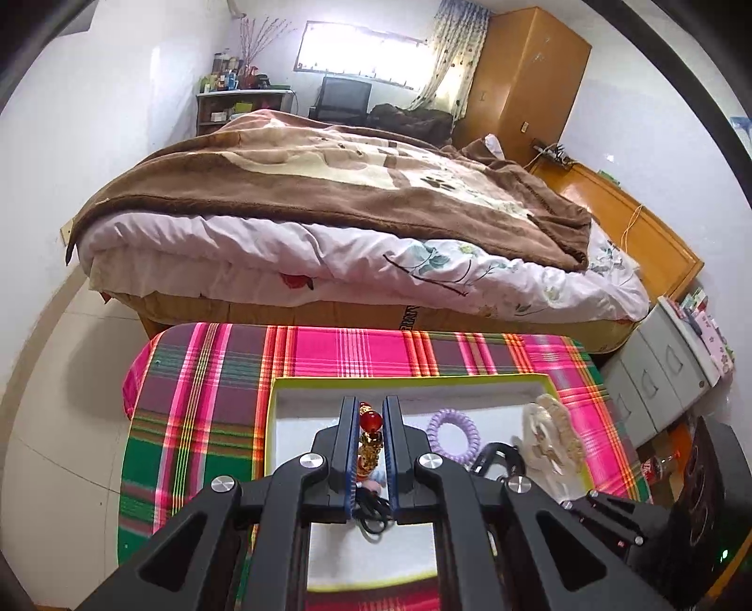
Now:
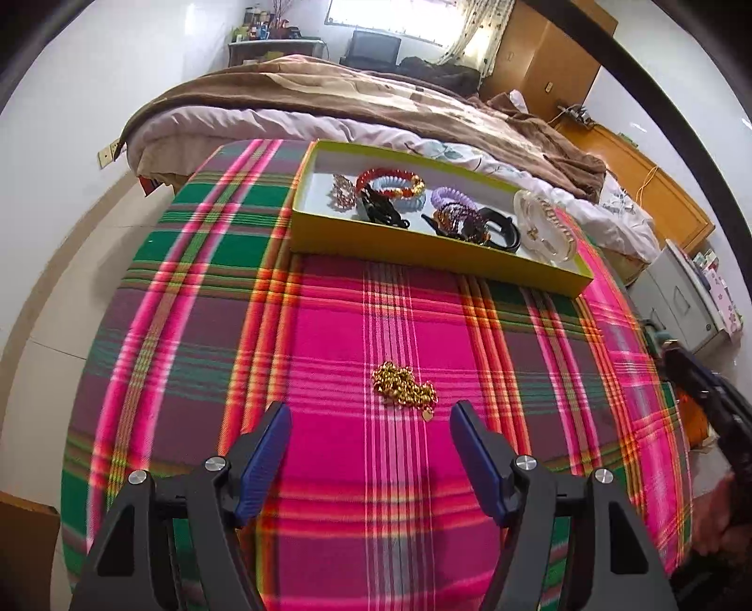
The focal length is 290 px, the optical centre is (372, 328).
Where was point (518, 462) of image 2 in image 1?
on the gripper
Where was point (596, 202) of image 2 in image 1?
[585, 269]
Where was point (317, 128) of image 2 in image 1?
[279, 242]
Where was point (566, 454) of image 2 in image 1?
out of view
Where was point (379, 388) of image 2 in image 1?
out of view
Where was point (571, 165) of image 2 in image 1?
[556, 223]
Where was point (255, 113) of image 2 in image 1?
[205, 223]
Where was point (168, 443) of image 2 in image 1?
out of view
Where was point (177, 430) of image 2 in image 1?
out of view
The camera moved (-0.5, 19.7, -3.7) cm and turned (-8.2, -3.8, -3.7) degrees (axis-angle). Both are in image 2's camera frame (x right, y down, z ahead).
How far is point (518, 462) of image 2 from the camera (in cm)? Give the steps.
In image 1: it moves with the camera, so can't triangulate
Estimated depth ≈ 7.4 cm
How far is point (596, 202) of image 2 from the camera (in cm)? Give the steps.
In image 1: (585, 269)
Lens distortion: too large to triangulate
Estimated depth ≈ 74.8 cm
